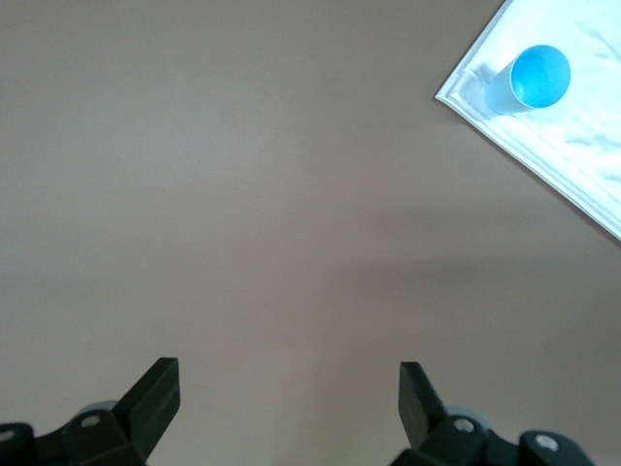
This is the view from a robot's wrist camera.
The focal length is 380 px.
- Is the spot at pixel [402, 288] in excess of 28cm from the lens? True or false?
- True.
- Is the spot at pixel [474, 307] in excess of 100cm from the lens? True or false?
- False.
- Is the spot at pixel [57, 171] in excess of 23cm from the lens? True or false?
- True.
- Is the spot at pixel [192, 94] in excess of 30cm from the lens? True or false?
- True.
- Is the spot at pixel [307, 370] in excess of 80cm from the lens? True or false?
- False.
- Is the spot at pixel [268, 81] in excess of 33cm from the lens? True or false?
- True.
